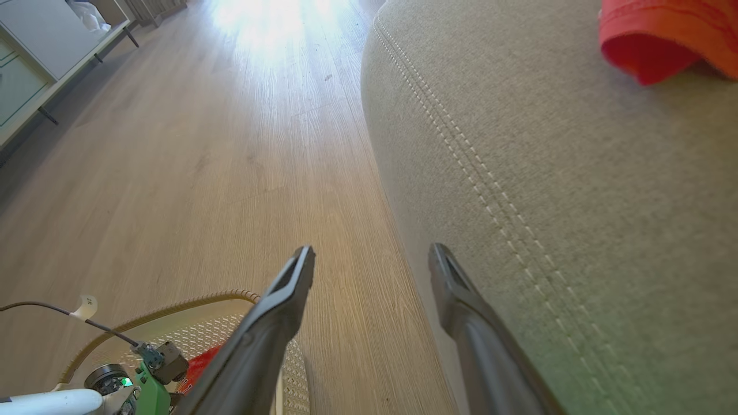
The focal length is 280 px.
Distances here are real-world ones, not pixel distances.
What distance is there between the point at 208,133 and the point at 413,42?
86.5cm

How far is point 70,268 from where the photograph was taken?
66.2cm

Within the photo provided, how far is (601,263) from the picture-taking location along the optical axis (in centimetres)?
9.1

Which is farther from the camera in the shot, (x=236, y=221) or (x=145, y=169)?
(x=145, y=169)

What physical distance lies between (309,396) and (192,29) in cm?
225.9

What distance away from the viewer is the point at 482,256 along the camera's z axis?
0.136 metres

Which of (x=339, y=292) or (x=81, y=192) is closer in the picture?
(x=339, y=292)

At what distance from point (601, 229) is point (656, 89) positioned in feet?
0.205

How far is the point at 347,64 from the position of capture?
37.52 inches

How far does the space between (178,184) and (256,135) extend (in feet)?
0.806

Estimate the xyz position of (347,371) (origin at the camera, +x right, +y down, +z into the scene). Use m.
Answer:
(-0.028, 0.227, 0.391)

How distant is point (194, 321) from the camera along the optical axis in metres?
0.343

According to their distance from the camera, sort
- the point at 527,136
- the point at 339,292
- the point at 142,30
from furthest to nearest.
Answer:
the point at 142,30 > the point at 339,292 > the point at 527,136

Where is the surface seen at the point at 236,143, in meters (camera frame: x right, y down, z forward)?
(-0.376, -0.181, 0.811)

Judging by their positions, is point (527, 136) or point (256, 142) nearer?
point (527, 136)

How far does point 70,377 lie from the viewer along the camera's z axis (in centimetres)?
31.2

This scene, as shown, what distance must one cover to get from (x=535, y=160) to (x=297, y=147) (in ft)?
2.222

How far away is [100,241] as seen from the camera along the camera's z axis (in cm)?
69.8

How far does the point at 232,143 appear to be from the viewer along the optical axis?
81.7 cm

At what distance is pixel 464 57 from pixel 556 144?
90 millimetres

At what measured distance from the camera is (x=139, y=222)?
27.55 inches

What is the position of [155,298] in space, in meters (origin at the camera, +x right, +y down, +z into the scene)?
(-0.411, 0.178, 0.542)

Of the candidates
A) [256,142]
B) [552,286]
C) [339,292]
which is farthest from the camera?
[256,142]
